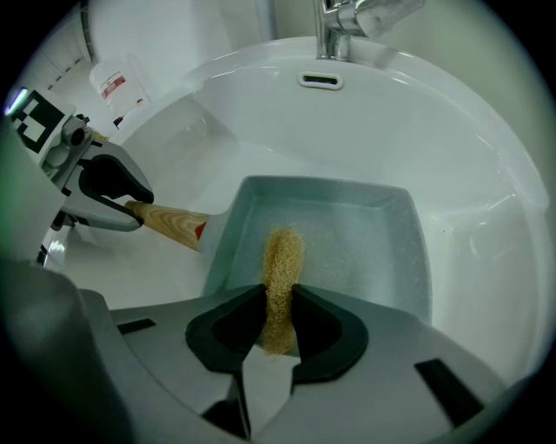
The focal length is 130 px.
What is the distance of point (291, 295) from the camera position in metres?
0.093

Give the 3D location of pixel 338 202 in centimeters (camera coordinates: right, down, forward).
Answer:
(7.6, -2.4, 15.7)

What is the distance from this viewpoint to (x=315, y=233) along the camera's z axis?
146mm

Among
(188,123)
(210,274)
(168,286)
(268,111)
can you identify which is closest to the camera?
(210,274)

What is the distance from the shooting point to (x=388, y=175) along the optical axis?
0.132 metres

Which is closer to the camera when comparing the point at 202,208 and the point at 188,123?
the point at 202,208

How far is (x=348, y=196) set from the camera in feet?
0.481

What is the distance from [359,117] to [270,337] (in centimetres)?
23.4

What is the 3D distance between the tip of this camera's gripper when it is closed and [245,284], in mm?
39

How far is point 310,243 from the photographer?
0.142m

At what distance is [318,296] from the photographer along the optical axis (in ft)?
0.245

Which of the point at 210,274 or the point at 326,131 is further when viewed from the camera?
the point at 326,131

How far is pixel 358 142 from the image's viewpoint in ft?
0.427

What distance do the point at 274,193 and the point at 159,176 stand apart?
268 mm

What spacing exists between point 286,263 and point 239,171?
0.174 m

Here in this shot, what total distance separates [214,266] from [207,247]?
1.9 centimetres

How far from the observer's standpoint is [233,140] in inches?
9.22

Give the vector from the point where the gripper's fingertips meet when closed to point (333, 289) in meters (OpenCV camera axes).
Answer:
(0.061, 0.015, 0.011)

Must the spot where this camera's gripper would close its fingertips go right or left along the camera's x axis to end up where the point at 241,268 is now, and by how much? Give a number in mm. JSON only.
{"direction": "left", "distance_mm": 35}

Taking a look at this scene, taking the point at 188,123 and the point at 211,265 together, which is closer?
the point at 211,265

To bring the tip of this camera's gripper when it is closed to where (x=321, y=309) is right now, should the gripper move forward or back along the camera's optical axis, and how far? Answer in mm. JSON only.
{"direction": "back", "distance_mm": 43}

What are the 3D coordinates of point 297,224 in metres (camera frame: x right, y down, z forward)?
(0.022, 0.003, 0.155)

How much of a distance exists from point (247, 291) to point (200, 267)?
0.095 m

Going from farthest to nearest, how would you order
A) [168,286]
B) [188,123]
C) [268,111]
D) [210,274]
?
[188,123], [268,111], [168,286], [210,274]

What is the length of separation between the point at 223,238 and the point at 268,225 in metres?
0.056

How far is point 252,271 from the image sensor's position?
0.444 feet

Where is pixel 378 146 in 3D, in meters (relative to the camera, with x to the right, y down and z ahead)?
(0.116, -0.087, 0.119)
